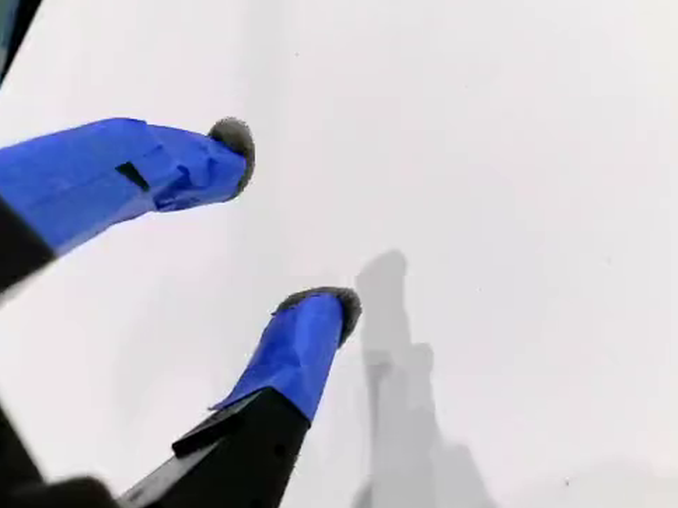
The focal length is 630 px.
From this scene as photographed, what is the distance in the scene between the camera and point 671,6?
11.7cm

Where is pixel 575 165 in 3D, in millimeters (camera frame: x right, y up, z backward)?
(49, 18, -129)

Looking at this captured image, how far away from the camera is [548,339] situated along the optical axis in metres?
0.13

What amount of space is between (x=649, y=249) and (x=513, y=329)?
0.03 m

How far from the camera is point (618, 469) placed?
0.12 metres

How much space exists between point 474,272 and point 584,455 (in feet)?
0.15

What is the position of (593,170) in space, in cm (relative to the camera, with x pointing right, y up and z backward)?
(5.2, 1.7, -12.5)

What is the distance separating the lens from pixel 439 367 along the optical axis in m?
0.15

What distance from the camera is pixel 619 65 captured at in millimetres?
123

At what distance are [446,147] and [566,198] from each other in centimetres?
3.7

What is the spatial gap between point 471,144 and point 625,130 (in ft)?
0.12

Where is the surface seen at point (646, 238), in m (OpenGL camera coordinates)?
(0.058, 0.003, -0.116)

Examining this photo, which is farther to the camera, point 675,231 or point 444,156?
point 444,156

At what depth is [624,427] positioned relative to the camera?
0.12 m

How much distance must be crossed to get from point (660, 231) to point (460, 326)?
0.163 ft

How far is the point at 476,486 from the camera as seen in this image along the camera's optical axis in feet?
0.45

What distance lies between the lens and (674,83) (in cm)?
11.5

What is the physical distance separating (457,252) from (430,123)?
0.04m

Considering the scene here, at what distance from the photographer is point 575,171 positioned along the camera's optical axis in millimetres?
128
